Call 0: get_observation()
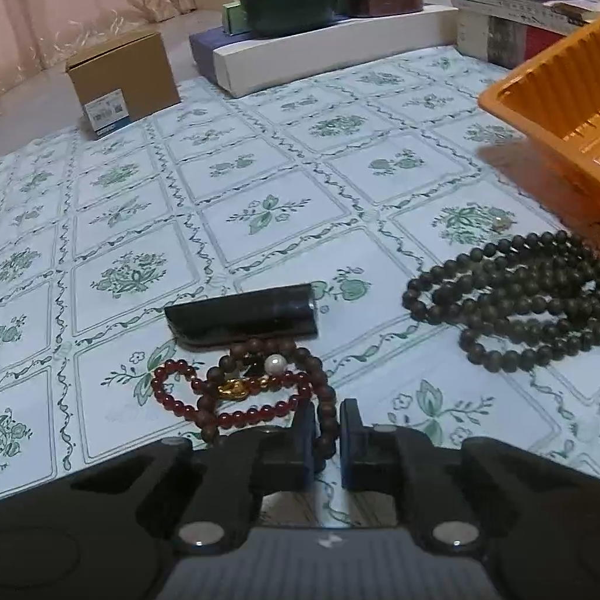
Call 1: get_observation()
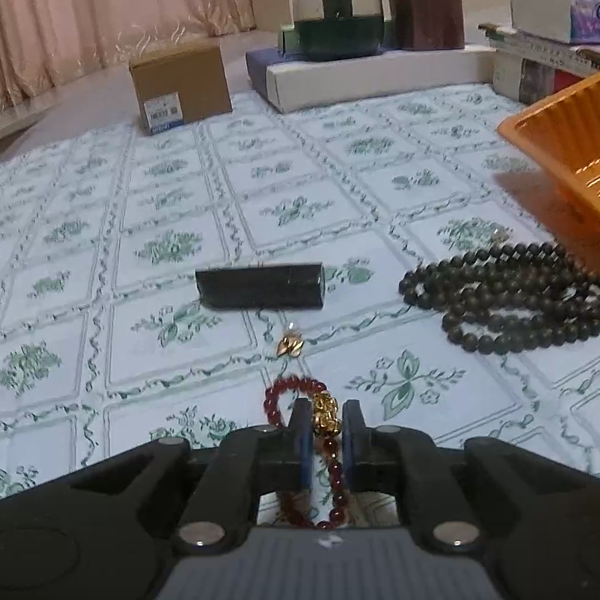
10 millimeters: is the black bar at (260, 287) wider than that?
yes

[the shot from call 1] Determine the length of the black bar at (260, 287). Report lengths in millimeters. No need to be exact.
73

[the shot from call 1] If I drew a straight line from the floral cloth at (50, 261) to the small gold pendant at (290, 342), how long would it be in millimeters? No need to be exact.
235

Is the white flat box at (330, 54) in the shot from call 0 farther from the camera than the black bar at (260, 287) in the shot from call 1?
yes

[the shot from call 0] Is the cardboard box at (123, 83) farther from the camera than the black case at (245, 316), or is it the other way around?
cardboard box

